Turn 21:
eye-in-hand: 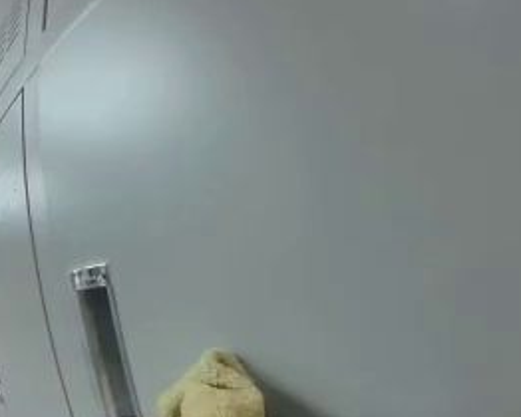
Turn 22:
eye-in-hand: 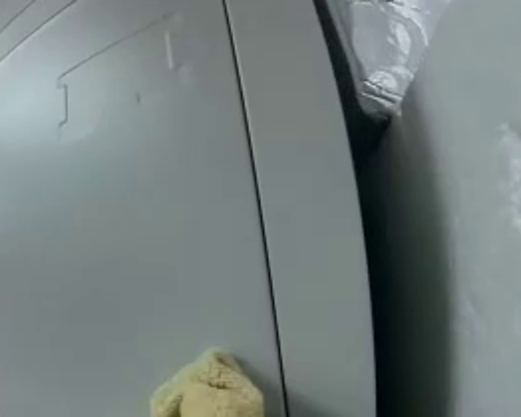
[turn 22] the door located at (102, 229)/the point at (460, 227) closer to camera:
The point at (460, 227).
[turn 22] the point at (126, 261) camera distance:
110 mm.
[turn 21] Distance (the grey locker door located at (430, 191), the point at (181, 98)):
88 mm.
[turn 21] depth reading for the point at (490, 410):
58 mm.
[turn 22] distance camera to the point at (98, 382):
108 mm.
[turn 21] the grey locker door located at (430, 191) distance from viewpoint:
72 mm.
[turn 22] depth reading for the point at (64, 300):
117 mm.
